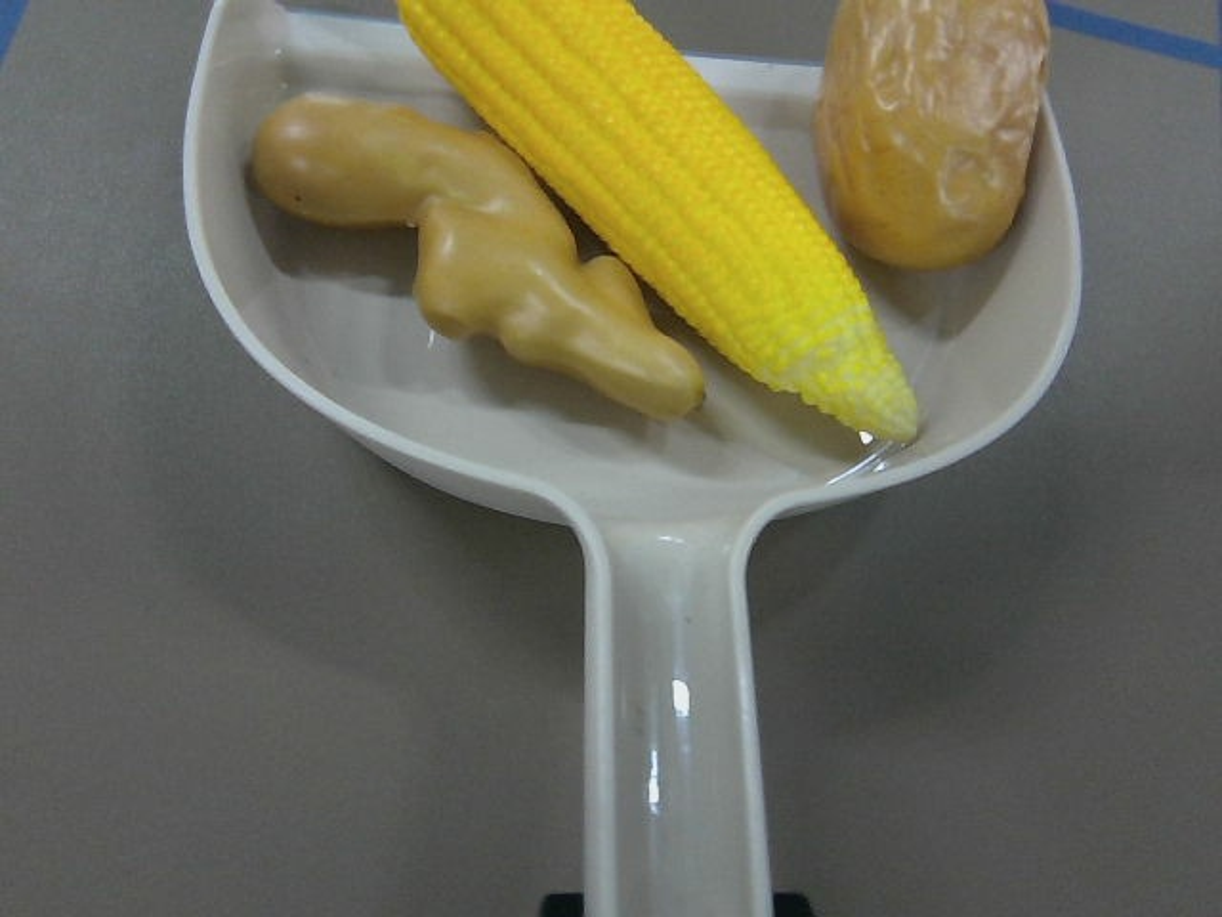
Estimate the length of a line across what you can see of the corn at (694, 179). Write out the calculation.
True size ≈ 4.5 cm
Endpoints: (619, 255), (746, 128)
Apparent size = sqrt((746 - 619)^2 + (255 - 128)^2) = 180 px
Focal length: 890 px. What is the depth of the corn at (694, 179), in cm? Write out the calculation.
Distance = focal length * true size / apparent size = 890 * 4.5 / 180 = 22.2 cm
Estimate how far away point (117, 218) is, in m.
0.248
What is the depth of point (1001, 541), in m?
0.252
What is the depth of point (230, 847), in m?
0.211
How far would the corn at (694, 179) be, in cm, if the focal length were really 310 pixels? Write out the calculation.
Distance = focal length * true size / apparent size = 310 * 4.5 / 180 = 7.8 cm
